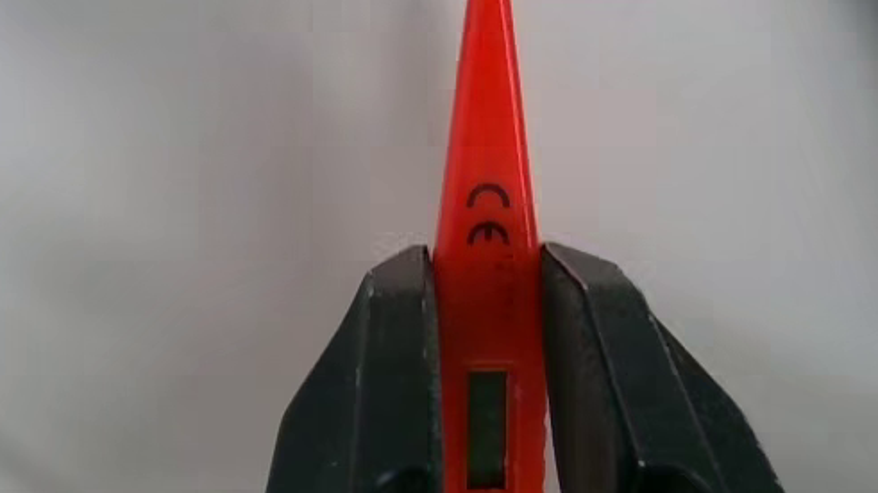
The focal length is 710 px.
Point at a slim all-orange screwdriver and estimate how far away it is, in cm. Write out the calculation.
Position in the image: (485, 270)
Opposite edges: (436, 241), (538, 240)
Size in the image = sqrt((538 - 436)**2 + (241 - 240)**2) = 102 px
Physical size ~ 1.3 cm
Distance = focal length * physical size / size in the image = 710 * 1.3 / 102 = 9.0 cm
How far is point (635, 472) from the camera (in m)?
0.061
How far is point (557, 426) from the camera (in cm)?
8.2
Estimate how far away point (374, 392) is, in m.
0.067
